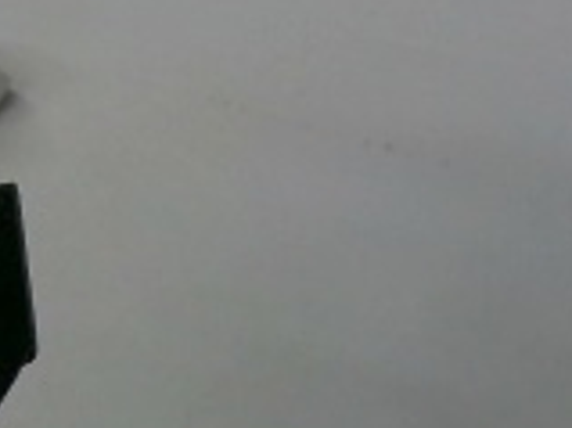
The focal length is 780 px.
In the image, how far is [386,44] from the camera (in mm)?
217

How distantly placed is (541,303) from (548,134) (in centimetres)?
4.9

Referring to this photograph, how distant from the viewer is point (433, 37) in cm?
21.6

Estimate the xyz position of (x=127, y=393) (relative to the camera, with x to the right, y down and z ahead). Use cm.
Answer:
(-3.2, 3.6, 16.1)

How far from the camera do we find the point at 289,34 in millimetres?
224

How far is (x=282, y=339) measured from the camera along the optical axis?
163 millimetres

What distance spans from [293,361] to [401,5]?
11.8cm

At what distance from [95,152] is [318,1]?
0.267 ft

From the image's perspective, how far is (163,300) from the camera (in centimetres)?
17.4

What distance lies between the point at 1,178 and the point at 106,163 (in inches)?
1.08

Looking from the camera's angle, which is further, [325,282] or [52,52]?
[52,52]

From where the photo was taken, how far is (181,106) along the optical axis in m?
0.212

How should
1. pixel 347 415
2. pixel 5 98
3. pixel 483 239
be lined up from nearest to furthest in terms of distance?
pixel 347 415 → pixel 483 239 → pixel 5 98

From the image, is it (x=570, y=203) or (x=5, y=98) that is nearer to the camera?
(x=570, y=203)

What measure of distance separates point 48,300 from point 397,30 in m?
0.119

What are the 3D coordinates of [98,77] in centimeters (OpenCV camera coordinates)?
(-5.3, -3.9, 22.4)

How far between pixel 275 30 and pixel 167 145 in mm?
51

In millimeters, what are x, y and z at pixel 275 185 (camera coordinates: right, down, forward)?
(-2, -7, 190)

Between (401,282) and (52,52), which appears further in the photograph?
(52,52)

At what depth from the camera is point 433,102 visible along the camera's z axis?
0.200 meters

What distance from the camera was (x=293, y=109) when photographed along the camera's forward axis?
20.5 centimetres

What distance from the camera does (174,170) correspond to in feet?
0.648

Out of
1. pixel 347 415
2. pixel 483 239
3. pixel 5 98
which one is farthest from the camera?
pixel 5 98
